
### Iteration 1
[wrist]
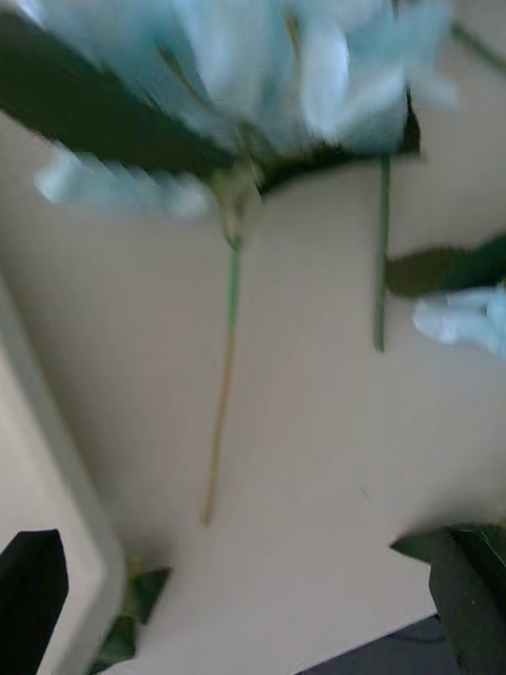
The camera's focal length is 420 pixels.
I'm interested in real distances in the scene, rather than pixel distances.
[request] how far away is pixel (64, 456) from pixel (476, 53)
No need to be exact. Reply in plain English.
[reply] About 13 inches.
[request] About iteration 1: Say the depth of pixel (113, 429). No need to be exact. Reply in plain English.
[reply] It's roughly 10 inches from the lens.
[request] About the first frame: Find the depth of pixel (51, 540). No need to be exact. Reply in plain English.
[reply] The camera is 4 inches from pixel (51, 540).

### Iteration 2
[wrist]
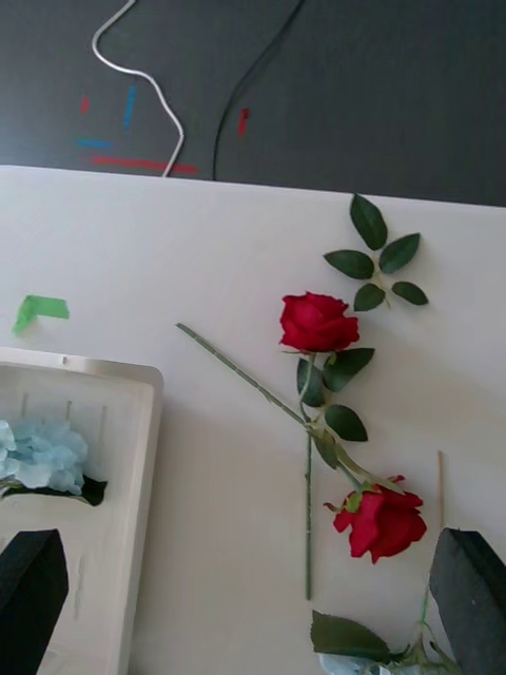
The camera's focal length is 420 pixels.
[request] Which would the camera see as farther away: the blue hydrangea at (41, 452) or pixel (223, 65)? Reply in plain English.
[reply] Pixel (223, 65) is more distant.
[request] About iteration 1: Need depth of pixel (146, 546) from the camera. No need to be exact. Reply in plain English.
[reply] About 10 inches from the camera.

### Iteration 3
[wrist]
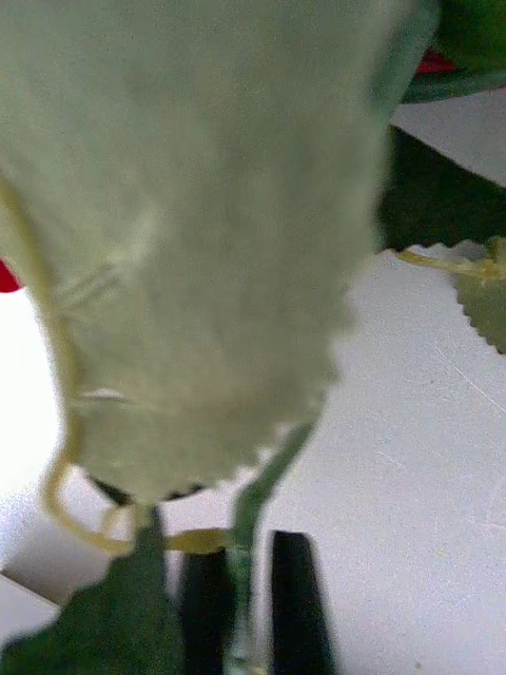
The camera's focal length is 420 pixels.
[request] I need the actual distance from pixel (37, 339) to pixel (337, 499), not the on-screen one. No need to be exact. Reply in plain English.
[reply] It comes to 4 inches.
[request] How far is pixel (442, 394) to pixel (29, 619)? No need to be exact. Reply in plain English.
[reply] Around 6 inches, point to point.
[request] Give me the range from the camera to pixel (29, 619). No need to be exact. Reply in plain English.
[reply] Somewhere near 5 inches.
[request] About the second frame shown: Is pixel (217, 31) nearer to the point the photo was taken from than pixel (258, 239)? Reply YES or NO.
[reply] NO
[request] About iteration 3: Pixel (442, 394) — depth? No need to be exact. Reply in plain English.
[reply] It's about 4 inches away.
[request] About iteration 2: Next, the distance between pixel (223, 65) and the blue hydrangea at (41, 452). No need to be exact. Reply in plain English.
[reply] approx 53 inches
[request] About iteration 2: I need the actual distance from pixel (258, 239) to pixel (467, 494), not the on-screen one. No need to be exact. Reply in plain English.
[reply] That's roughly 15 inches.
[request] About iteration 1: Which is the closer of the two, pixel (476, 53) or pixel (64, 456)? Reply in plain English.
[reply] Pixel (64, 456) is nearer the lens.
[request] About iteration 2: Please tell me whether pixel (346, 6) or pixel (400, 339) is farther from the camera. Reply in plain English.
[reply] Looks like pixel (346, 6).
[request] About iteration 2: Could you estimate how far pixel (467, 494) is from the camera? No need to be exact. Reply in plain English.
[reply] Around 17 inches.
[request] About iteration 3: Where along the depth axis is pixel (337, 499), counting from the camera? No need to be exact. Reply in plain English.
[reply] That's 5 inches.
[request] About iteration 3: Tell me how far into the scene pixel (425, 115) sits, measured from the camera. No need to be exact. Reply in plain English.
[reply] It's 3 inches away.
